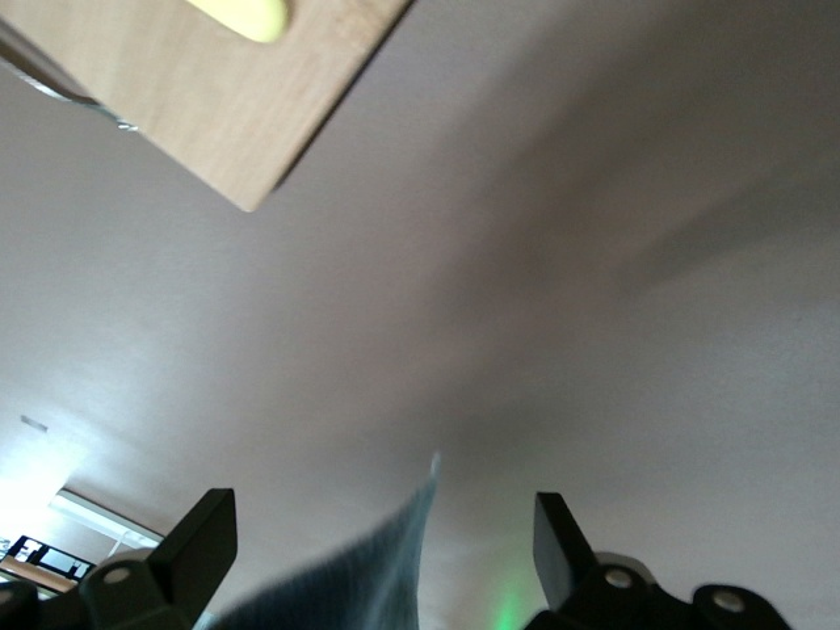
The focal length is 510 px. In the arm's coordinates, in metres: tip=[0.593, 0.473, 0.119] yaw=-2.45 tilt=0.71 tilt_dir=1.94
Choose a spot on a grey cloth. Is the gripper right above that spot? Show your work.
Grey cloth: at (355, 586)
Where the gripper would land: (463, 269)
Gap right in the picture ≈ -0.005 m
Gap up in the picture ≈ -0.012 m
Picture right, in the arm's axes = (cos(yaw), sin(yaw)) = (cos(-2.45), sin(-2.45)) = (-0.770, -0.638)
Picture up, in the arm's axes = (-sin(yaw), cos(yaw)) = (0.638, -0.770)
Move = gap right × picture right + gap up × picture up = -0.005 × (-0.770, -0.638) + (-0.012) × (0.638, -0.770) = (-0.004, 0.012) m
New position = tip + move = (0.593, 0.473) + (-0.004, 0.012) = (0.589, 0.485) m
Distance to move = √((-0.004)² + 0.012²) = 0.013 m
Lined up (within 0.02 m)? 0.013 < 0.02, so yes
